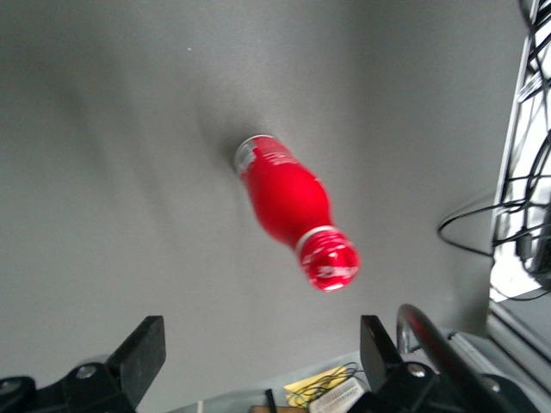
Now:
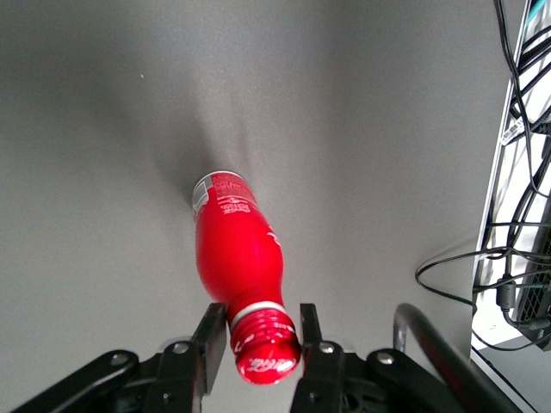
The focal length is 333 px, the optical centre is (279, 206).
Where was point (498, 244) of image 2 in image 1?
[515, 198]
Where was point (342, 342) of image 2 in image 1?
[370, 296]
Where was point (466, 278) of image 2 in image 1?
[485, 232]
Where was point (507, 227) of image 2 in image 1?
[524, 181]
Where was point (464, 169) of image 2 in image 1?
[482, 127]
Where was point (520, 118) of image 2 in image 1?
[536, 74]
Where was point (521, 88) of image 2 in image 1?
[537, 44]
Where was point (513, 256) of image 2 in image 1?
[530, 210]
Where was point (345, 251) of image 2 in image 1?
[372, 209]
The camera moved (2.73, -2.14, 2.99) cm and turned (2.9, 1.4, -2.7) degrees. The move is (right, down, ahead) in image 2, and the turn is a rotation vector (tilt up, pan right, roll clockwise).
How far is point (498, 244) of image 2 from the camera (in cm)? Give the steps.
Same point in image 1: (515, 198)
Lens distortion: small
Without the rotation = (515, 198) rotated by (-2.9, -1.4, 2.7) degrees = (503, 226)
Parallax in y = 226 - 244 = -18 px
Pixels from centre = 226 - 206 = 20 px
Depth = (focal length * move down - pixels from centre * move ahead) / parallax = (333 * (-2.14) - 20 * 2.99) / (-18) = (-712.62 - 59.8) / (-18) = -772.42 / (-18) = 42.9 cm
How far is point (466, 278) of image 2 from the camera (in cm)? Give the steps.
Same point in image 1: (485, 232)
Lens distortion: small
Without the rotation = (485, 232) rotated by (-2.9, -1.4, 2.7) degrees = (473, 258)
Parallax in y = 258 - 278 = -20 px
Pixels from centre = 258 - 206 = 52 px
Depth = (focal length * move down - pixels from centre * move ahead) / parallax = (333 * (-2.14) - 52 * 2.99) / (-20) = (-712.62 - 155.48) / (-20) = -868.1 / (-20) = 43.4 cm
